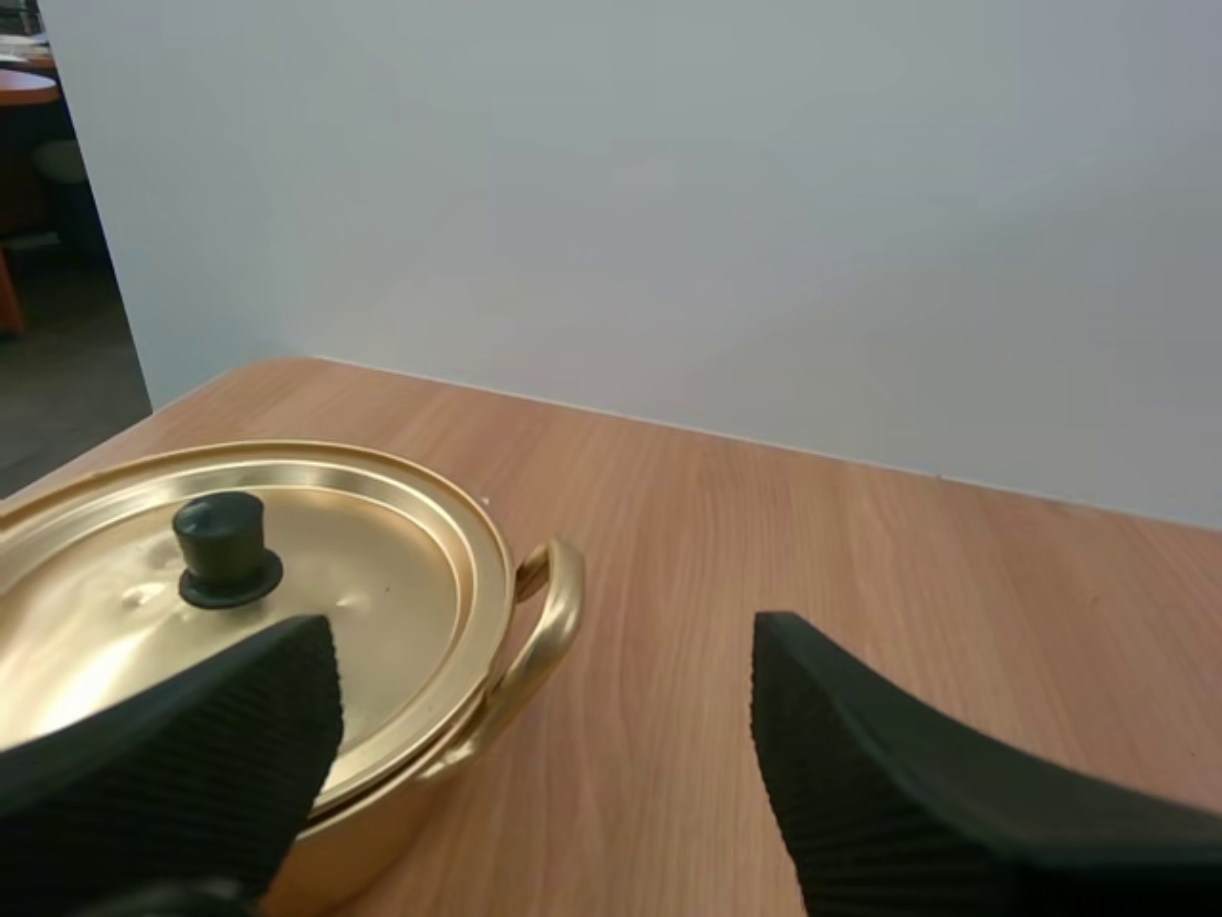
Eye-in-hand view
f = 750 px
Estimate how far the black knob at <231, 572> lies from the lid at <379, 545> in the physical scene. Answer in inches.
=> approx. 1.8 inches
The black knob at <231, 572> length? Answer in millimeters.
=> approx. 33 millimeters
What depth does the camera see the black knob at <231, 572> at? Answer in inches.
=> approx. 8.4 inches
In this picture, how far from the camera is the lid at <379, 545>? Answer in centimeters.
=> approx. 24.5 centimeters
